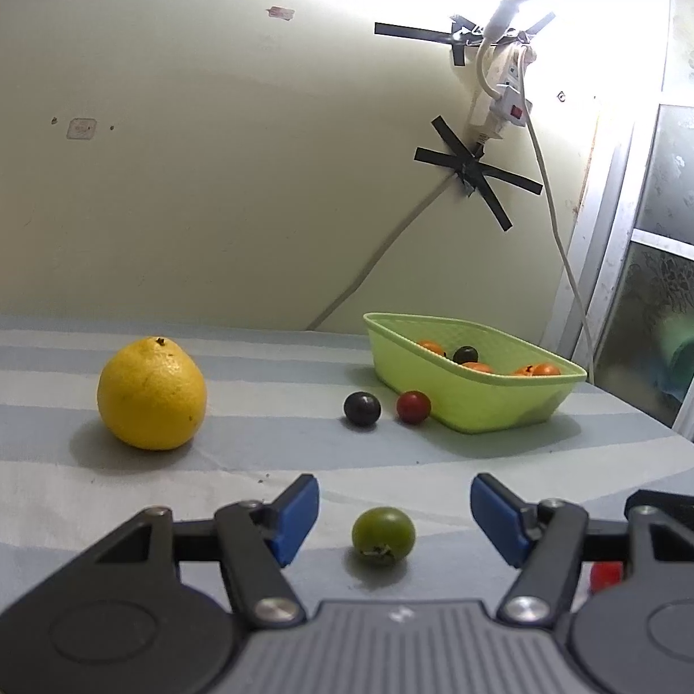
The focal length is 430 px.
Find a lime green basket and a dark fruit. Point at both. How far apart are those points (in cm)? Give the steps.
Lime green basket: at (468, 400), depth: about 31.1 cm
Dark fruit: at (360, 407), depth: about 29.9 cm
Gap across the image: about 7.8 cm
Depth gap = 31.1 - 29.9 = 1.2 cm
Total distance = sqrt(gap across the image^2 + depth gap^2) = sqrt(7.8^2 + 1.2^2) = 7.9 cm
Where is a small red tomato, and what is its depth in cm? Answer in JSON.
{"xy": [414, 405], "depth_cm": 32.1}
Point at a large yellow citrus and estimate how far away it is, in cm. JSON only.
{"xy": [151, 392], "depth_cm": 19.0}
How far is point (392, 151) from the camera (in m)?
0.494
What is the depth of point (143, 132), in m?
0.344
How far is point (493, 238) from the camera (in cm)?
62.6
